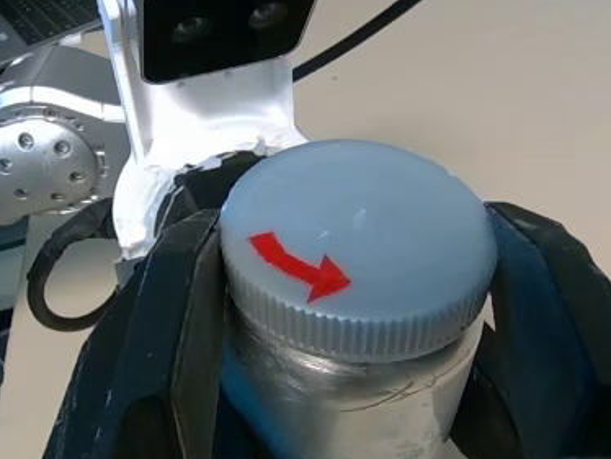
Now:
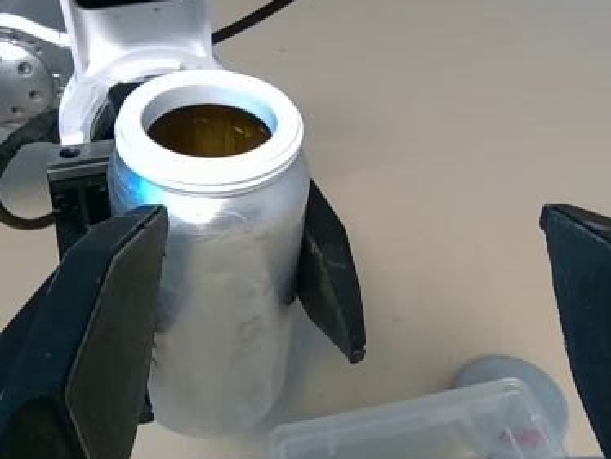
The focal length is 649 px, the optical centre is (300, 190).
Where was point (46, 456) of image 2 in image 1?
on the gripper
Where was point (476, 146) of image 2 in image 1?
[572, 163]
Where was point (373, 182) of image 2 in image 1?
hidden
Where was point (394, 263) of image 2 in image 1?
hidden
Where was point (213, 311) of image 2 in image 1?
out of view
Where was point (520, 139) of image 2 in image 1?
out of view
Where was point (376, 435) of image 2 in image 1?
out of view
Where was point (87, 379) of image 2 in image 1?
on the gripper
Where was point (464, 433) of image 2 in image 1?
out of view
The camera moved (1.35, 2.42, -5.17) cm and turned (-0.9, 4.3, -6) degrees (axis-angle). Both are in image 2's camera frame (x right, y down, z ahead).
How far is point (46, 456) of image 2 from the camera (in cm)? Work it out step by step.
In image 1: it moves with the camera, so can't triangulate
Estimated depth ≈ 7.7 cm
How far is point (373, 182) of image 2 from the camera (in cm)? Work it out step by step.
In image 1: hidden, so can't triangulate
Estimated depth ≈ 42.8 cm
